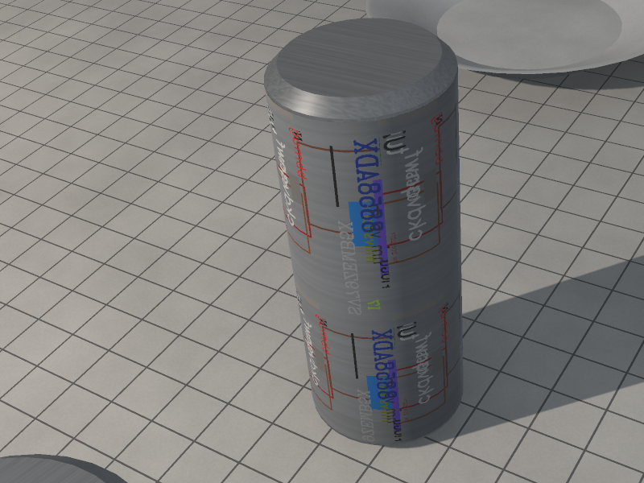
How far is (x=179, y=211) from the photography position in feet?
1.476

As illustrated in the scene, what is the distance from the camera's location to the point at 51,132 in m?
0.518

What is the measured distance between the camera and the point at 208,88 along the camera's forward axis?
539 millimetres

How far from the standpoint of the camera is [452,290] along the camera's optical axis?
300 millimetres

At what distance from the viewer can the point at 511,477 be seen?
31.5 cm

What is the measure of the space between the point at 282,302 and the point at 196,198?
3.47 inches

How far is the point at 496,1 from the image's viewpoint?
578 mm

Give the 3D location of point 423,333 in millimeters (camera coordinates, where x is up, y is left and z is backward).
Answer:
(-28, -31, -298)

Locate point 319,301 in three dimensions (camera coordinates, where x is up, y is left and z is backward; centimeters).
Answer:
(-1.8, 0.1, -29.5)

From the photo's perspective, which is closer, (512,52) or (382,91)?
(382,91)

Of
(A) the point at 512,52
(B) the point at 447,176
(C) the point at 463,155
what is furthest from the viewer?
(A) the point at 512,52

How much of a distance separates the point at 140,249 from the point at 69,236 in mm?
37

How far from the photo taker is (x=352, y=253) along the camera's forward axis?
27.6 centimetres

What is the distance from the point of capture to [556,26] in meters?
0.546

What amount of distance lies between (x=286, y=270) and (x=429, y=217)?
0.471ft

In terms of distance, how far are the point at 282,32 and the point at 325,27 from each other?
310 mm

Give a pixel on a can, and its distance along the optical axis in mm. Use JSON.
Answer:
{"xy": [373, 221], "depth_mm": 268}

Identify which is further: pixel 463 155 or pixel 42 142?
pixel 42 142
